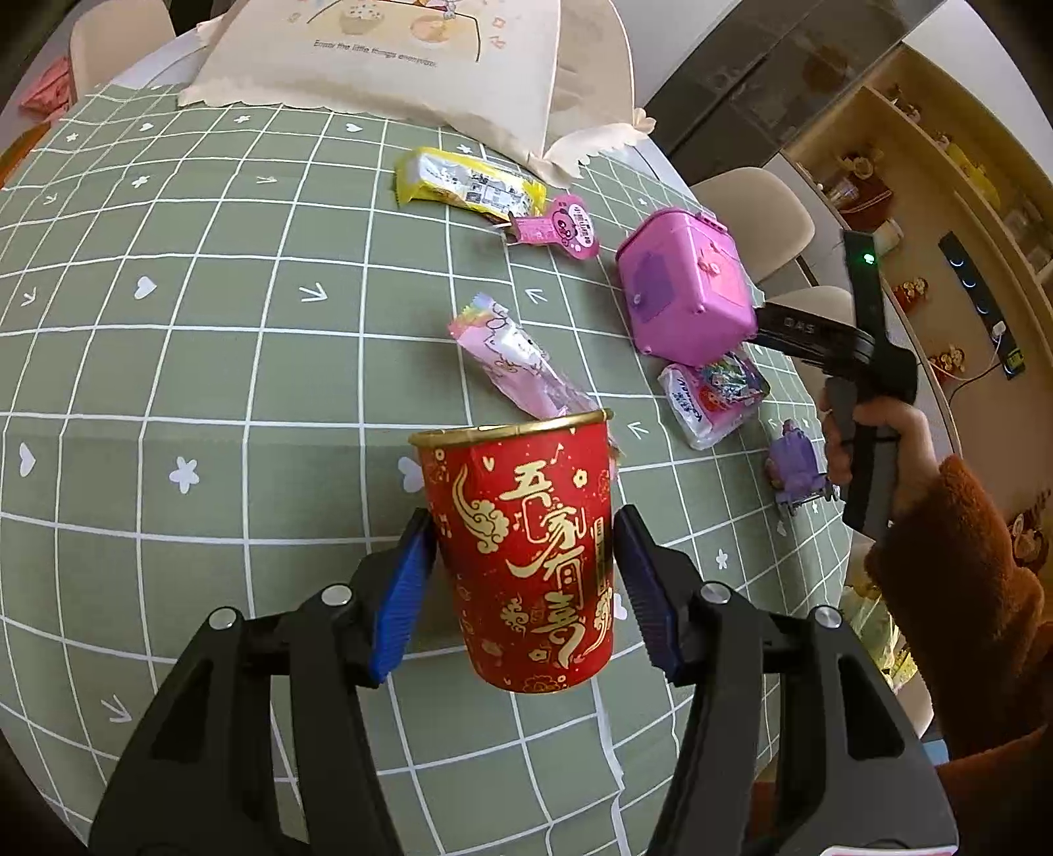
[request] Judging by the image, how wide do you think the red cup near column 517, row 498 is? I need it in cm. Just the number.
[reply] 4.6
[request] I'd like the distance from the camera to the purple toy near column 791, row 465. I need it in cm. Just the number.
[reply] 27.7
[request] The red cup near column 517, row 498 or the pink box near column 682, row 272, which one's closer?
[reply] red cup
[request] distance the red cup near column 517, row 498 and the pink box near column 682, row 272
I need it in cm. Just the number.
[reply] 20.2
